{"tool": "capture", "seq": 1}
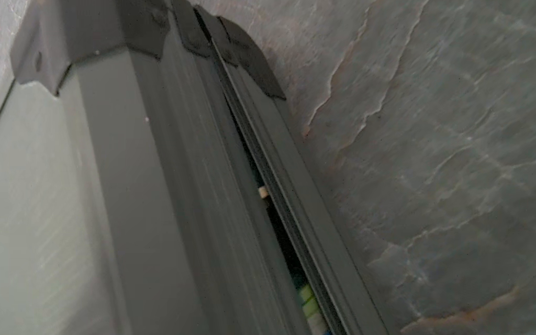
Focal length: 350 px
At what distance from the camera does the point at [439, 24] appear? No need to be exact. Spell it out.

Six inches.

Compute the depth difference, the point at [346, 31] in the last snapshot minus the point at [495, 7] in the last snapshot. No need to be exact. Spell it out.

One inch.

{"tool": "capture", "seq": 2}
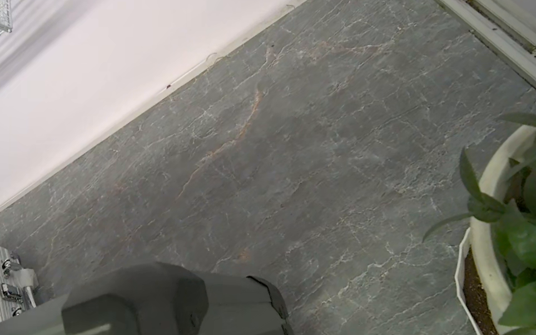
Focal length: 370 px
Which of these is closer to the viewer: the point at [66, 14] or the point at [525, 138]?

The point at [525, 138].

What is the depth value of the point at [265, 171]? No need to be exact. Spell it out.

Eighteen inches.

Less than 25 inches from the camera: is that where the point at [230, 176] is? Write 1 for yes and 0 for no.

1

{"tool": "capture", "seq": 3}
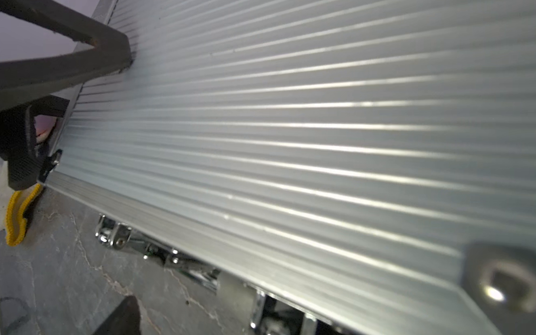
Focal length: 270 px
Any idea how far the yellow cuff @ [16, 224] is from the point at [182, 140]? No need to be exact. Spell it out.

Twelve inches.

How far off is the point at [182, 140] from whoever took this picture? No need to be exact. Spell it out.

Four inches.

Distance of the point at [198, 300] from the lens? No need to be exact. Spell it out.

Five inches.

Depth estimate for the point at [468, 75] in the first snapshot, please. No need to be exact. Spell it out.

Six inches.

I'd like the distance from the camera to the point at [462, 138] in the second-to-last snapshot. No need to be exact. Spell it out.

Sixteen inches.

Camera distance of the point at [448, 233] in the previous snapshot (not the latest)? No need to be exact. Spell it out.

Fifteen inches.

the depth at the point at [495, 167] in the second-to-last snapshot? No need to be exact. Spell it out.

Ten inches.

